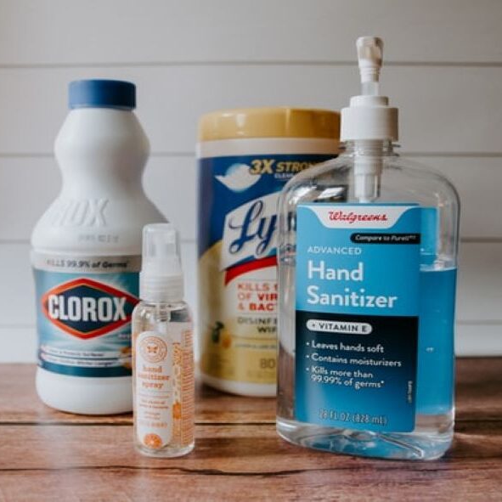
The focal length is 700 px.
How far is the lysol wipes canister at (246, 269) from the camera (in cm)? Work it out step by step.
Opposite edges: (267, 107), (267, 396)
Actual span ≈ 26.8 cm
Span in the image = 396 - 107 = 289 px
Depth = focal length * actual span / span in the image = 700 * 26.8 / 289 = 64.9 cm
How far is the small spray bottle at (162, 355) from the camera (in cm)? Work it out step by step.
Opposite edges: (159, 223), (165, 458)
Actual span ≈ 17.5 cm
Span in the image = sqrt((165 - 159)^2 + (458 - 223)^2) = 235 px
Depth = focal length * actual span / span in the image = 700 * 17.5 / 235 = 52.1 cm
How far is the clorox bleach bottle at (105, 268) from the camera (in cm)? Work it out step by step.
Opposite edges: (126, 81), (65, 411)
Actual span ≈ 28.5 cm
Span in the image = sqrt((126 - 65)^2 + (411 - 81)^2) = 336 px
Depth = focal length * actual span / span in the image = 700 * 28.5 / 336 = 59.4 cm
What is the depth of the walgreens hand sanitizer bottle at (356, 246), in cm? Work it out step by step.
Opposite edges: (372, 36), (362, 456)
Actual span ≈ 31.4 cm
Span in the image = sqrt((372 - 362)^2 + (456 - 36)^2) = 420 px
Depth = focal length * actual span / span in the image = 700 * 31.4 / 420 = 52.3 cm
